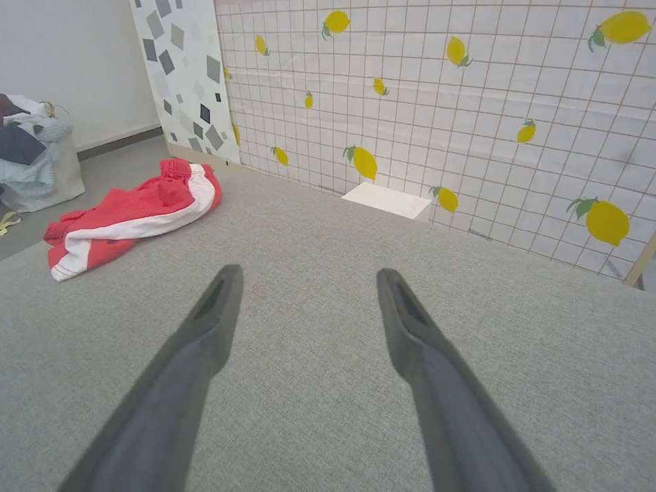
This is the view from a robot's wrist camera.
What's the depth to the spot at pixel (653, 363)? Use a full sentence.
Seen from the camera, the spot at pixel (653, 363) lies at a depth of 26.8 cm.
Of the spot at pixel (546, 458) and the spot at pixel (449, 217), which lies nearer to the camera? Use a full sentence.
In this photo, of the spot at pixel (546, 458) and the spot at pixel (449, 217), the one closer to the camera is the spot at pixel (546, 458).
the depth at the spot at pixel (140, 443)? Use a full sentence.
The distance between the camera and the spot at pixel (140, 443) comes out to 5.5 cm.
i need the depth for the spot at pixel (549, 190)
Use a full sentence.
Looking through the camera, the spot at pixel (549, 190) is about 77.3 cm away.
Report the point-to-point distance between the spot at pixel (124, 272) and the spot at pixel (549, 190). Use a full sentence.
A straight line from the spot at pixel (124, 272) to the spot at pixel (549, 190) would be 83.8 cm long.
